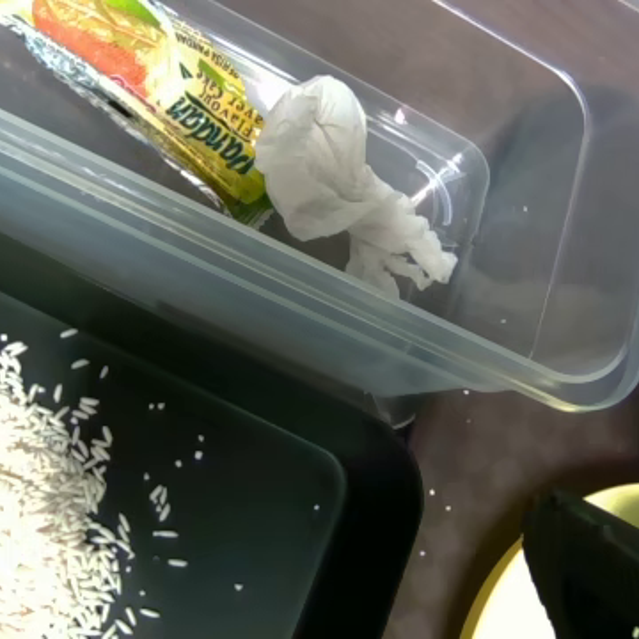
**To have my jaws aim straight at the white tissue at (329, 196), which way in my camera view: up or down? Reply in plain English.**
The answer is up.

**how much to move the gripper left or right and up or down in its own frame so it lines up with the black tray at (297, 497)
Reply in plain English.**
Go 1.7 centimeters right and 8.2 centimeters down.

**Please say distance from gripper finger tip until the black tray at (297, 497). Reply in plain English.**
That's about 12.6 centimeters.

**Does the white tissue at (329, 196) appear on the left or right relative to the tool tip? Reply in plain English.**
Hmm, right.

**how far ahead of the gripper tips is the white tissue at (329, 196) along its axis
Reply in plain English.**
Around 12.1 centimeters forward.

